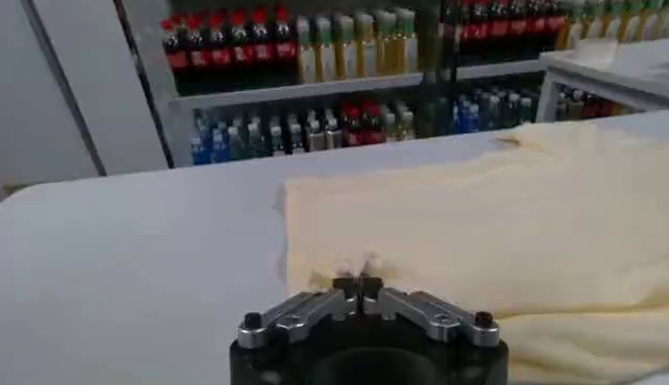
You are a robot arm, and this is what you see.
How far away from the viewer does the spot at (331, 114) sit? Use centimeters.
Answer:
136.6 centimeters
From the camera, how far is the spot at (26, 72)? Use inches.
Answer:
64.9 inches
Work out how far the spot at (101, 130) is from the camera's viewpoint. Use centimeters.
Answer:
181.0 centimeters
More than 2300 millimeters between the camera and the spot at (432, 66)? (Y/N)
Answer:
N
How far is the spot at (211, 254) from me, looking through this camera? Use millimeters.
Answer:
346 millimeters
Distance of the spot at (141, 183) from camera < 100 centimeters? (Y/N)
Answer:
Y
